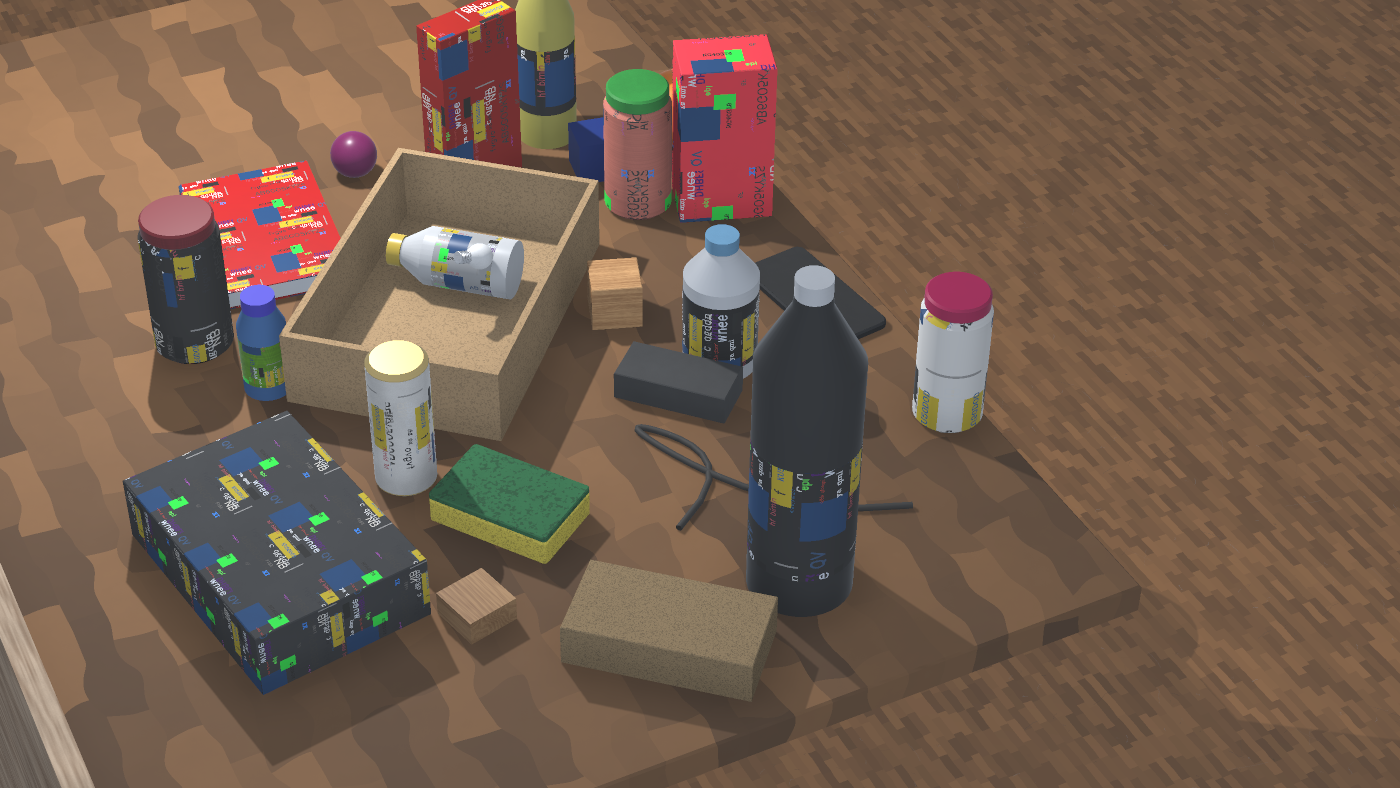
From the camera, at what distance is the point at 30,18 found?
13.133 ft

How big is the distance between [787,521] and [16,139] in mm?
1018

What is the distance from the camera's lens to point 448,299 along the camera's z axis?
234.1 cm

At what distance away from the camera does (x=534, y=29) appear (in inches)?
96.43

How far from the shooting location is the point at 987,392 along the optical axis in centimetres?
331.4

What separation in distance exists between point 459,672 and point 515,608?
2.89 inches

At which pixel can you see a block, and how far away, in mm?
(476, 606), 2002 mm

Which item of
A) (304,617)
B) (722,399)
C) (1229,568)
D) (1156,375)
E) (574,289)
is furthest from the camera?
(1156,375)

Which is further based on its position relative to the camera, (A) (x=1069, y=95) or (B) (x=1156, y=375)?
(A) (x=1069, y=95)

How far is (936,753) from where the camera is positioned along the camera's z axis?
9.268 feet

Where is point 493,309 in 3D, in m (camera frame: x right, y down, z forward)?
(-0.192, -0.078, 2.330)

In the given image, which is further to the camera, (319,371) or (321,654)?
(319,371)

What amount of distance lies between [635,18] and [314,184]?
1.644 m

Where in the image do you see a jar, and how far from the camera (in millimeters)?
[637, 144], 2381 millimeters

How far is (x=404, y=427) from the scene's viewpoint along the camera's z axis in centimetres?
208.1

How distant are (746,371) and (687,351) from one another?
56mm

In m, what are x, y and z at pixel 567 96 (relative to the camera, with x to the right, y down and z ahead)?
(-0.132, -0.297, 2.509)

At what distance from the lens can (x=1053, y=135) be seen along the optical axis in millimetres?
3781

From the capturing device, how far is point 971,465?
7.132 ft
